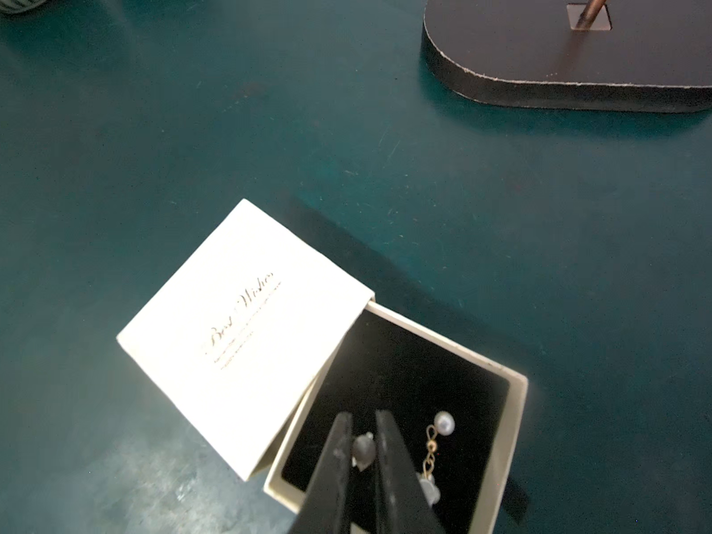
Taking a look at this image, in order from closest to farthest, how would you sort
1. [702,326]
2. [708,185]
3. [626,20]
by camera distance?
[702,326] → [708,185] → [626,20]

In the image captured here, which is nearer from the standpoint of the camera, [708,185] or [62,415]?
[62,415]

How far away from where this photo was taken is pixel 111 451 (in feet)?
0.481

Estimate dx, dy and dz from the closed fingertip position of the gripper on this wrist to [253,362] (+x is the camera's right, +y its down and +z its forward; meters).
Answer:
(-0.042, -0.013, 0.027)

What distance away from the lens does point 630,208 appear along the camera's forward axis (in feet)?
0.582

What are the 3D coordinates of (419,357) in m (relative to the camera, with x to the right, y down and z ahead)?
(0.027, 0.036, 0.129)

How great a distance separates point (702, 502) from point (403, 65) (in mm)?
281

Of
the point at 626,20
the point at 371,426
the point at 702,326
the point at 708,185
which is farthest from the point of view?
the point at 626,20

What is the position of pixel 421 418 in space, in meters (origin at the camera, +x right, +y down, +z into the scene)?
(0.027, 0.058, 0.124)

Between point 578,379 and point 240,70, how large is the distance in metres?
0.296

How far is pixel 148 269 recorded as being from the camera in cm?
18.0

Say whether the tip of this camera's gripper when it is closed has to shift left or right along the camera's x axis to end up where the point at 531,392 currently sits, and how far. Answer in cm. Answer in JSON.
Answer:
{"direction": "right", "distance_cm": 8.4}

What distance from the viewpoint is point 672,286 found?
0.524 feet

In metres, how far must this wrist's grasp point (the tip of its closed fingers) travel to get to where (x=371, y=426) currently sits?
0.031

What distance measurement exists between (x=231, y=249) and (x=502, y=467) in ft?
0.463

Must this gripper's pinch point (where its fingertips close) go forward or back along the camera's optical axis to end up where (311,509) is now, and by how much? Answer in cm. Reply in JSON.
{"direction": "back", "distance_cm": 3.1}

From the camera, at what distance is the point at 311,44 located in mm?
244

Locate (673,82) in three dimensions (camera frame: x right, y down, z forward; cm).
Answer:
(19.7, -10.7, 18.4)

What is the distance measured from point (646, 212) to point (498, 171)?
86 millimetres

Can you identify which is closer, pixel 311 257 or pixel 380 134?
pixel 311 257

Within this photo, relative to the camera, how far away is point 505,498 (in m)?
0.132

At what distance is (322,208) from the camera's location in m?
0.187

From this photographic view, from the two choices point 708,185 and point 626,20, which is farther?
point 626,20

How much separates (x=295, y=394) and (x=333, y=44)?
250 mm

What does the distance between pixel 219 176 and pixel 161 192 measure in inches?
1.57

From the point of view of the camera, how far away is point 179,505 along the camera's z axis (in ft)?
0.451

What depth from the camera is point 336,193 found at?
19.1 cm
